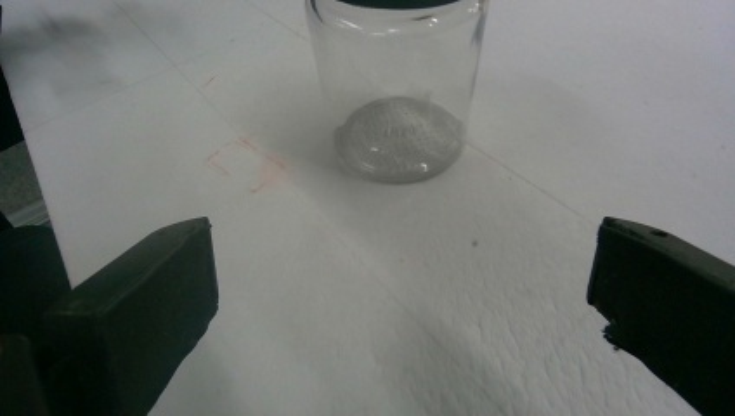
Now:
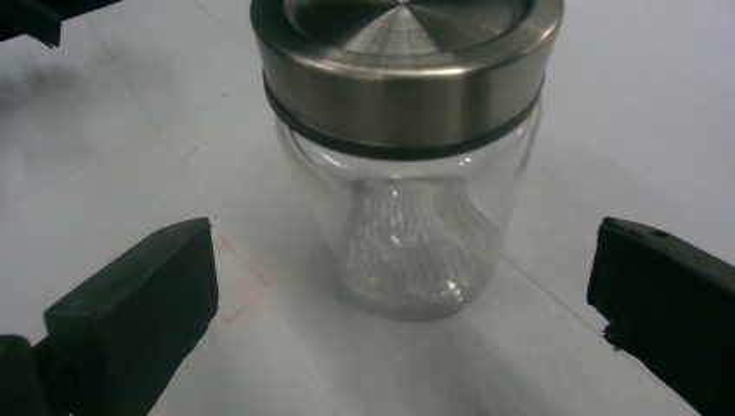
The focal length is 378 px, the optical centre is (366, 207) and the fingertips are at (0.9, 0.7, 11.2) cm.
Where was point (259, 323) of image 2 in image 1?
[278, 191]
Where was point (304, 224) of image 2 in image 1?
[312, 126]
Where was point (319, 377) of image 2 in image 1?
[329, 221]
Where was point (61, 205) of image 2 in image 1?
[94, 121]
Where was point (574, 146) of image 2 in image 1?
[525, 73]
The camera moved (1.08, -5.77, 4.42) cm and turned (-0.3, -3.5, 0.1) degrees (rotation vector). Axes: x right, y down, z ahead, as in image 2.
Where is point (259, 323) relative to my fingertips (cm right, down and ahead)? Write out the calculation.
Match in image 1: (278, 191)
Lens distortion: small
Corrected for the turn = (278, 191) rotated by (0.3, 3.5, -0.1) degrees = (302, 189)
Shift in y = 189 − 323 = -134 px
Pixels from centre = 189 − 207 = -18 px
Depth = (focal length × move down − pixels from centre × move ahead) ÷ shift = (378 × (-5.77) − (-18) × 4.42) ÷ (-134) = (-2181.06 − (-79.56)) ÷ (-134) = -2101.5 ÷ (-134) = 15.7 cm
Right of the camera = (x − centre x) × depth ÷ focal length = (259 − 366) × 15.7 ÷ 378 = -4.4 cm
Down from the camera = (y − centre y) × depth ÷ focal length = (323 − 207) × 15.7 ÷ 378 = 4.8 cm
From the fingertips = (right, down, depth) − fingertips = (-4.4, 4.8, 15.7) − (0.9, 0.7, 11.2) = (-5.3, 4.1, 4.5) cm
Between the fingers? no
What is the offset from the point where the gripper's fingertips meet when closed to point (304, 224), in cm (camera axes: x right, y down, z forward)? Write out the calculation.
Match in image 1: (312, 126)
Lens distortion: small
Corrected for the turn = (312, 126) rotated by (0.3, 3.5, -0.1) degrees = (335, 125)
Shift in y = 125 − 224 = -99 px
Pixels from centre = 125 − 207 = -82 px
Depth = (focal length × move down − pixels from centre × move ahead) ÷ shift = (378 × (-5.77) − (-82) × 4.42) ÷ (-99) = (-2181.06 − (-362.44)) ÷ (-99) = -1818.62 ÷ (-99) = 18.4 cm
Right of the camera = (x − centre x) × depth ÷ focal length = (304 − 366) × 18.4 ÷ 378 = -3.0 cm
Down from the camera = (y − centre y) × depth ÷ focal length = (224 − 207) × 18.4 ÷ 378 = 0.8 cm
From the fingertips = (right, down, depth) − fingertips = (-3.0, 0.8, 18.4) − (0.9, 0.7, 11.2) = (-3.9, 0.1, 7.2) cm
Between the fingers? no
